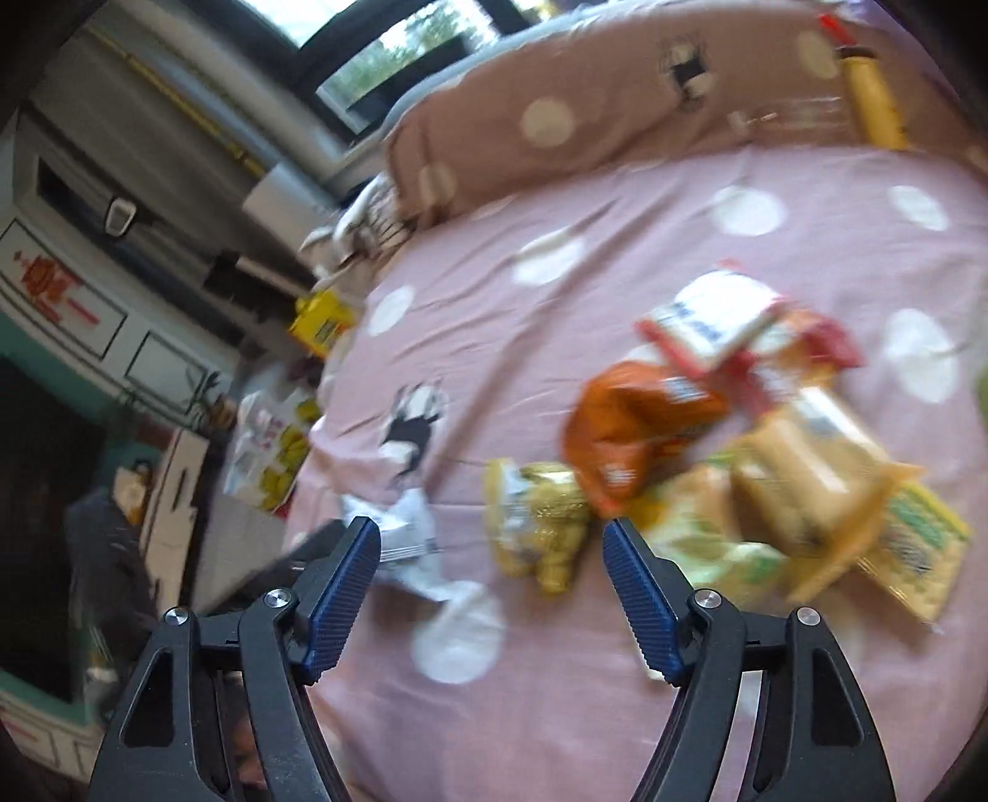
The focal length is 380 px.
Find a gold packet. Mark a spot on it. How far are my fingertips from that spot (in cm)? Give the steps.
Where the fingertips would meet: at (494, 527), depth ≈ 12.9 cm
Gold packet: at (536, 511), depth ≈ 17.5 cm
Forward = object depth - fingertip depth = 17.5 - 12.9 = 4.6 cm
Right of the fingertips ≈ 2.0 cm
Down from the fingertips ≈ 0.5 cm
Distance = √(forward² + right² + down²) = √(4.6² + 2.0² + 0.5²) = 5.0 cm
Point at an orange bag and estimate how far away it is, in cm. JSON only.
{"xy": [640, 413], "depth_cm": 17.0}
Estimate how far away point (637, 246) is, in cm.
27.4
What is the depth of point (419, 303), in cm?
40.0
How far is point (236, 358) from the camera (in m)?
1.94
